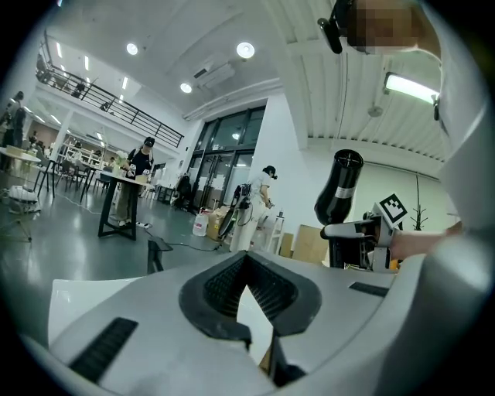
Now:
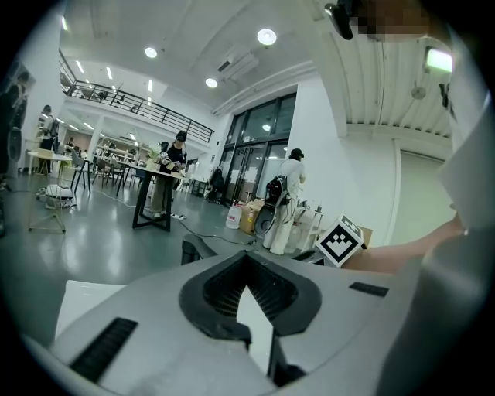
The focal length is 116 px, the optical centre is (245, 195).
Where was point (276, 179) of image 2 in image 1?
[240, 186]
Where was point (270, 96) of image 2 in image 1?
[241, 107]
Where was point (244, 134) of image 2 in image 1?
[214, 141]
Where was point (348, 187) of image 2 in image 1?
[307, 194]
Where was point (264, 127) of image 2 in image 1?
[233, 135]
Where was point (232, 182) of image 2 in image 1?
[199, 189]
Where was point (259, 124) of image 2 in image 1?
[229, 133]
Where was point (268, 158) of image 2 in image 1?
[236, 166]
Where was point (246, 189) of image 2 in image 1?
[213, 196]
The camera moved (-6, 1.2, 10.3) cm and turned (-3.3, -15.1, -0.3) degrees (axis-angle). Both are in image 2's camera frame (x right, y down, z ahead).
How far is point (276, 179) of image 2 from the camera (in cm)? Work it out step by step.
Same point in image 1: (240, 186)
Lens distortion: small
Without the rotation = (240, 186) rotated by (3.3, 15.1, 0.3) degrees = (271, 179)
Disparity in x = 271 − 276 = -5 px, too small to triangulate
Depth ≈ 151.3 cm
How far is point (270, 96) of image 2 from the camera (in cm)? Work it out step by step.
Same point in image 1: (241, 107)
Lens distortion: too large to triangulate
Depth ≈ 348.9 cm
